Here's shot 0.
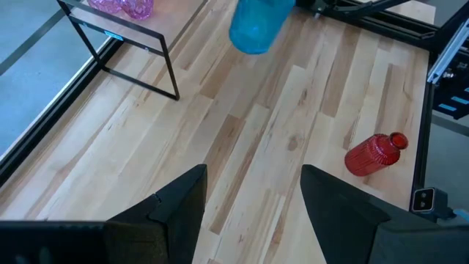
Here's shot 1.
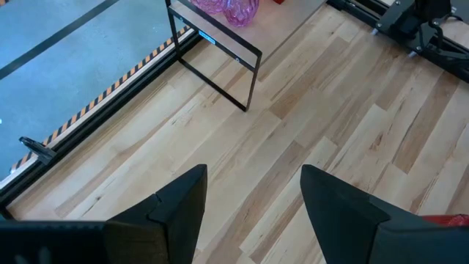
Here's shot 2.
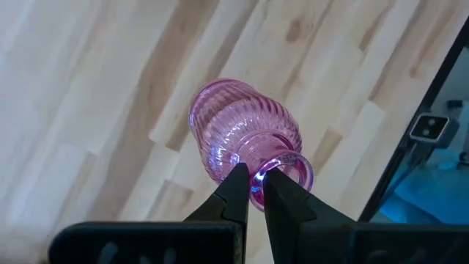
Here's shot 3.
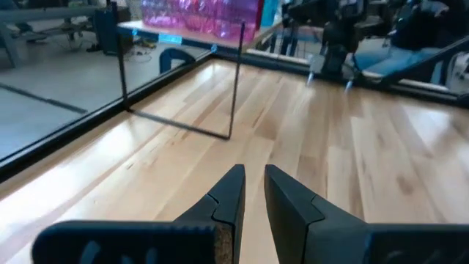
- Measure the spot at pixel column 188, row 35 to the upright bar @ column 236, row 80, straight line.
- 9.6cm
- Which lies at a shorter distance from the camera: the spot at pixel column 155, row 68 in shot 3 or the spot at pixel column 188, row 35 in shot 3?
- The spot at pixel column 188, row 35 in shot 3
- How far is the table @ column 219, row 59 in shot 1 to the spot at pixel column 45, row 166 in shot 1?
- 41.4cm
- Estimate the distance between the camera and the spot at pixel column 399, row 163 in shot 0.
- 49.5cm
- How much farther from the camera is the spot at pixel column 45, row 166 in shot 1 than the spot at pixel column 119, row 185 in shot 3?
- 15.0cm
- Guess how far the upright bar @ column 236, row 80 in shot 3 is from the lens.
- 34.0cm
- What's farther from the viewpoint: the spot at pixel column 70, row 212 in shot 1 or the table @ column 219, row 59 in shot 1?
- The table @ column 219, row 59 in shot 1
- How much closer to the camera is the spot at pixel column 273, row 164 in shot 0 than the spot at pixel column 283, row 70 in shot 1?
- 7.5cm
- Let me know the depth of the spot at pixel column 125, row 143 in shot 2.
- 30.7cm
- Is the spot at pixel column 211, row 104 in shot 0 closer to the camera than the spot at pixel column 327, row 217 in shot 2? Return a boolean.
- False
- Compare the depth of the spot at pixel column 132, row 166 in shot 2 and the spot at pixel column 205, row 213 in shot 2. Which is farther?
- The spot at pixel column 132, row 166 in shot 2
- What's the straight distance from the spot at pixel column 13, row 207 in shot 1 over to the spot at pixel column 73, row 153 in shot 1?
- 12.9cm
